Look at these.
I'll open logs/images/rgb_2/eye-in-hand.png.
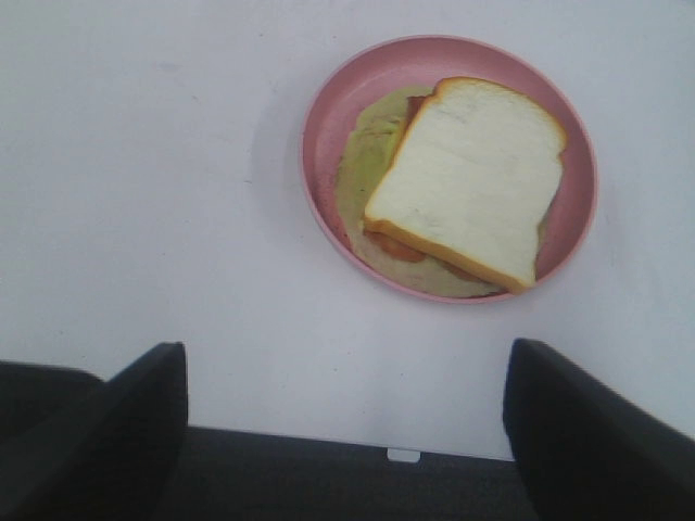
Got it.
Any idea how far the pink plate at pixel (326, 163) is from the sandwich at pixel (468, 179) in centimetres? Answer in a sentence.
As the crow flies, the pink plate at pixel (326, 163) to the sandwich at pixel (468, 179) is 10.4 cm.
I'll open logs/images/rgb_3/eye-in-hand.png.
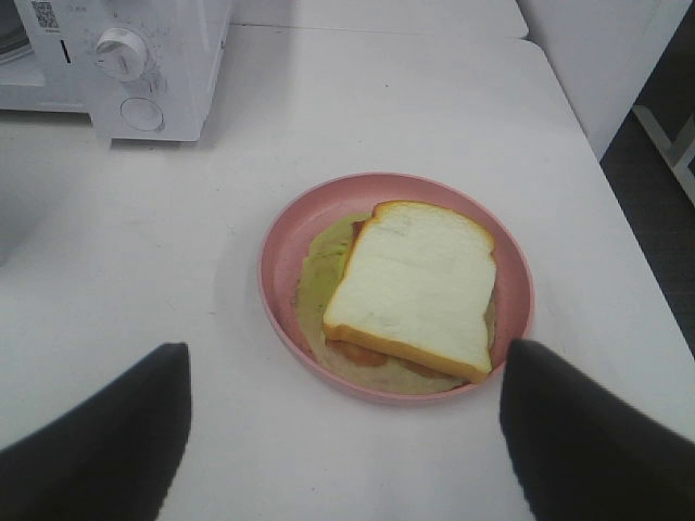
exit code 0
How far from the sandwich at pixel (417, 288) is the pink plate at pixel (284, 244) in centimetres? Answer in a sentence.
The Euclidean distance from the pink plate at pixel (284, 244) to the sandwich at pixel (417, 288) measures 12.2 cm.
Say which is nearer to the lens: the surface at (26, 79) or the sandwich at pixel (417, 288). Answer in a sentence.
Of the surface at (26, 79) and the sandwich at pixel (417, 288), the lower depth value goes to the sandwich at pixel (417, 288).
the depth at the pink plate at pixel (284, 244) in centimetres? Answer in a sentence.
The distance between the lens and the pink plate at pixel (284, 244) is 44.0 cm.
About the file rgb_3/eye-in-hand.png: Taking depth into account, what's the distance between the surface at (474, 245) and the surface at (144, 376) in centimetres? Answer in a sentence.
The surface at (474, 245) and the surface at (144, 376) are 33.6 cm apart.
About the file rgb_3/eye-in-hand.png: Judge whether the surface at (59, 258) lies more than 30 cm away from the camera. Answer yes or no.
yes
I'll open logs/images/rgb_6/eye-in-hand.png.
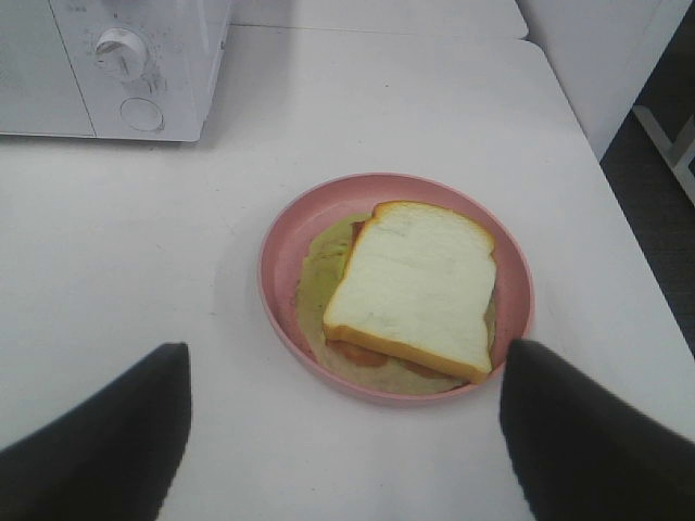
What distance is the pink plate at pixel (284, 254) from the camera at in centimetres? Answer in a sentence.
The range from the camera to the pink plate at pixel (284, 254) is 43.6 cm.
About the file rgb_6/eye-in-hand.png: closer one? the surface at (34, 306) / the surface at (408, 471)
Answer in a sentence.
Of the surface at (34, 306) and the surface at (408, 471), the lower depth value goes to the surface at (408, 471).
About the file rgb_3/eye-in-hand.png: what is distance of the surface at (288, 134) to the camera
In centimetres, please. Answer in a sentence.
The surface at (288, 134) appears at a camera distance of 55.1 cm.
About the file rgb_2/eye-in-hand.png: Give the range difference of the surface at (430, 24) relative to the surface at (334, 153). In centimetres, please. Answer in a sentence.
The extra depth of the surface at (430, 24) over the surface at (334, 153) is 6.2 cm.
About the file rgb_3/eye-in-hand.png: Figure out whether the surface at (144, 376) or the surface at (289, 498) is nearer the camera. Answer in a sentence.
From the camera's viewpoint, the closer of the surface at (289, 498) and the surface at (144, 376) is the surface at (144, 376).
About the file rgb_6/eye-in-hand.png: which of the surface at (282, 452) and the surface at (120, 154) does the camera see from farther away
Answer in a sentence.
Between the surface at (282, 452) and the surface at (120, 154), the greater distance from the camera belongs to the surface at (120, 154).
